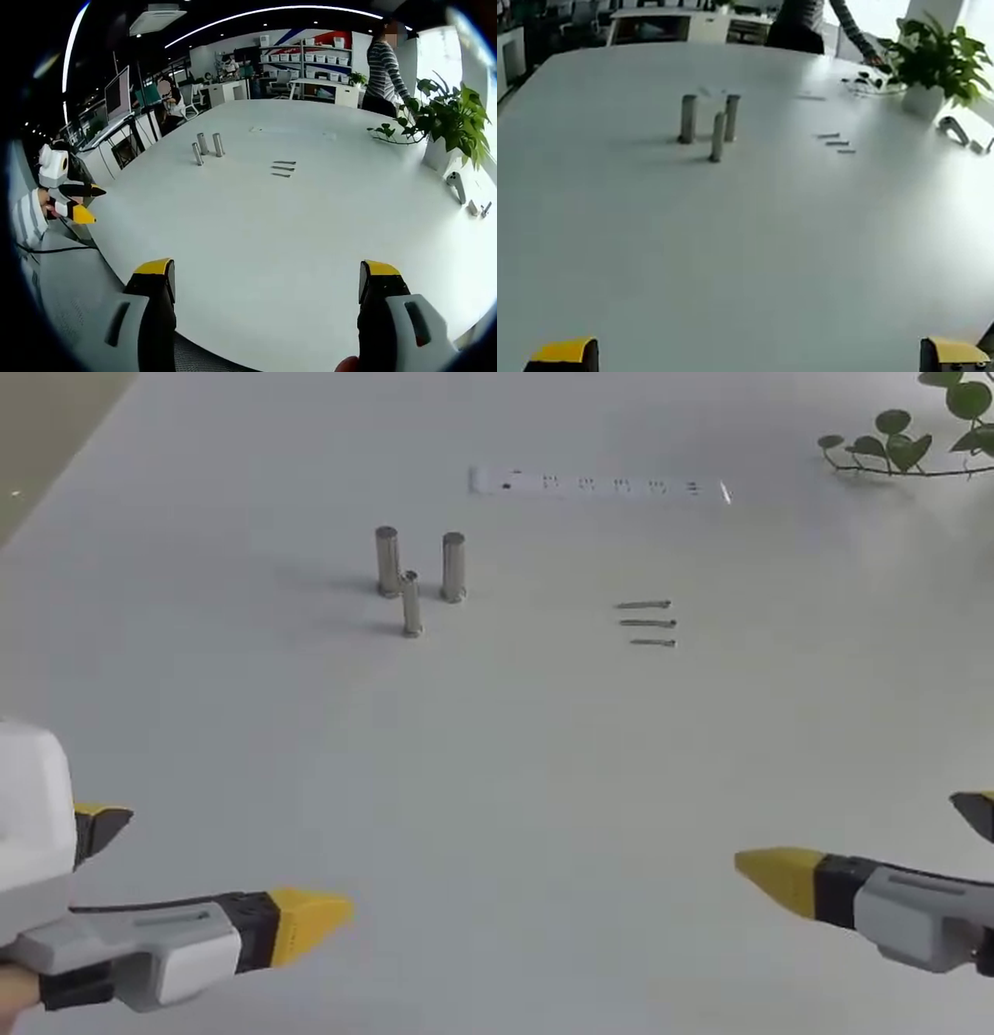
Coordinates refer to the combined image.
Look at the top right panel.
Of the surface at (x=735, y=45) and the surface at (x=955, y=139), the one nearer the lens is the surface at (x=955, y=139).
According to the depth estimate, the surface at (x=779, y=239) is 27 cm from the camera.
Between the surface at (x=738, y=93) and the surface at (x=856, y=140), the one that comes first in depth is the surface at (x=856, y=140).
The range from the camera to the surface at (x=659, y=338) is 17 cm.
